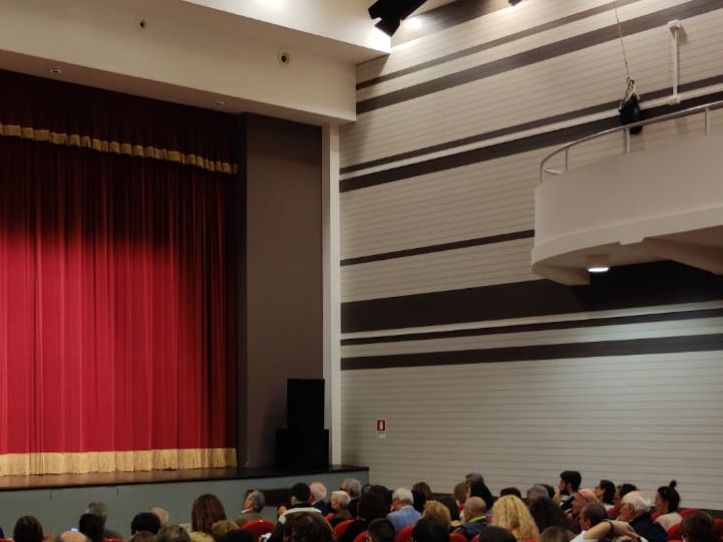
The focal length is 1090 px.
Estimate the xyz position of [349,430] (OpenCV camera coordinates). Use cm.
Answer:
(-17, 223, 1510)

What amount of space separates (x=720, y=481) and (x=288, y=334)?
6012mm

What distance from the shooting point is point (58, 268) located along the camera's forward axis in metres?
13.5

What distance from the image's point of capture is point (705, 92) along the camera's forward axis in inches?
470

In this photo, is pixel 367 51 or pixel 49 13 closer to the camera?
pixel 49 13

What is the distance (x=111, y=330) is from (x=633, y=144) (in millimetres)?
6658

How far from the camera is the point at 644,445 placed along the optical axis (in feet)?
39.1

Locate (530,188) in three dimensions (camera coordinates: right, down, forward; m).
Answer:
(1.96, -0.94, 13.29)

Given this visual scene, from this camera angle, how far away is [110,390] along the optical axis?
44.9 ft

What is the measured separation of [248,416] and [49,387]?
2706mm

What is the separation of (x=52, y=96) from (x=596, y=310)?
697cm

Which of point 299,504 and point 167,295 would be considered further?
point 167,295

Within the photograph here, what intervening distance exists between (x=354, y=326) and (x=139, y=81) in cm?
447

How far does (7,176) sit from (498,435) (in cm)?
673

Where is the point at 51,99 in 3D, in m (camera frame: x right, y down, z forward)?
(-3.81, -2.11, 13.38)

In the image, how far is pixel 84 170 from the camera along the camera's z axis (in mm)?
13838

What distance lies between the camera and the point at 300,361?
1502 centimetres

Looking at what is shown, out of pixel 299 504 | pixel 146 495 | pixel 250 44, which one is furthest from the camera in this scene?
pixel 250 44

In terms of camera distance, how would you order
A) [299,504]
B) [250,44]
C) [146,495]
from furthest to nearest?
[250,44] → [146,495] → [299,504]

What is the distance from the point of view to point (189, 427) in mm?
14320

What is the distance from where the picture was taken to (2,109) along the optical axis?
1294cm

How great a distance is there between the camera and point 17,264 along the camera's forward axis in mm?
13125

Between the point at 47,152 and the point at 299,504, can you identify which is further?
the point at 47,152
